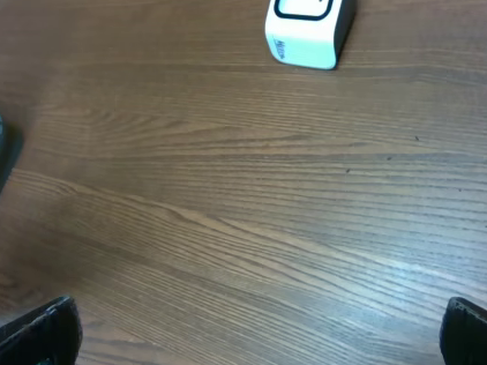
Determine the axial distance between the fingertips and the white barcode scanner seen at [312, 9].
16 inches
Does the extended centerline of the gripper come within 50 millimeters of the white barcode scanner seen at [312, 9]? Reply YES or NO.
NO
